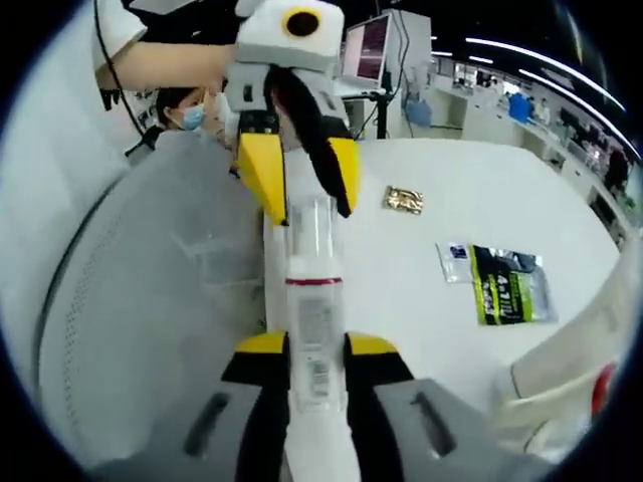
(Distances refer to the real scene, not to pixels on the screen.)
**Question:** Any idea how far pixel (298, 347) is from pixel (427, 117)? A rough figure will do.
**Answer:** approx. 352 cm

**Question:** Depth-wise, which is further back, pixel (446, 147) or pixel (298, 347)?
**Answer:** pixel (446, 147)

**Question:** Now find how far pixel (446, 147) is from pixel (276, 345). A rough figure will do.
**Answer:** approx. 63 cm

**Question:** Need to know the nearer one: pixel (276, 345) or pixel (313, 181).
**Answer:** pixel (276, 345)

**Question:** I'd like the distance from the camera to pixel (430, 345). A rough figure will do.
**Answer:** approx. 16 cm

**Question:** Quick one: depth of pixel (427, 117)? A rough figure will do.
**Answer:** approx. 253 cm

